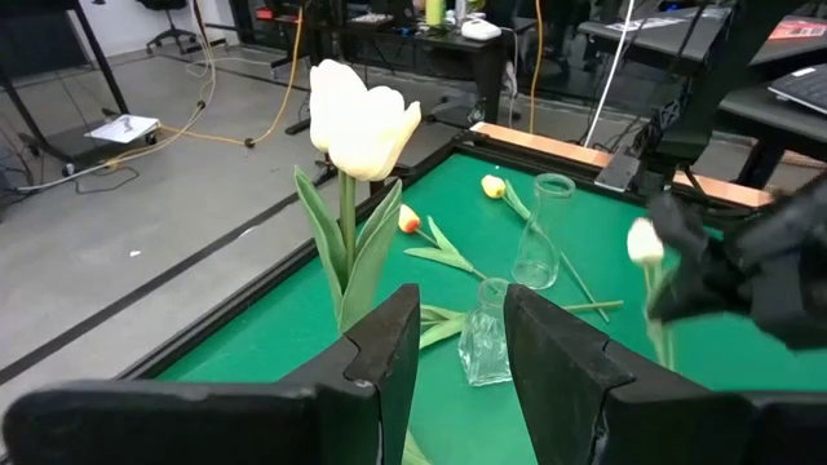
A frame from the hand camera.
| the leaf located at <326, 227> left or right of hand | left |
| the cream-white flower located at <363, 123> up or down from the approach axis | up |
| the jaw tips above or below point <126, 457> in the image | above |
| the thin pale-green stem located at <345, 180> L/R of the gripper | left |
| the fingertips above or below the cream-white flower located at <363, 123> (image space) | below |
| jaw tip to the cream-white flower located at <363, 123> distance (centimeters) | 9.3 |
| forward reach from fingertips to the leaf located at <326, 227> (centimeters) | 9.3 |
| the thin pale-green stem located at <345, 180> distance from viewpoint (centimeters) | 18.2 |
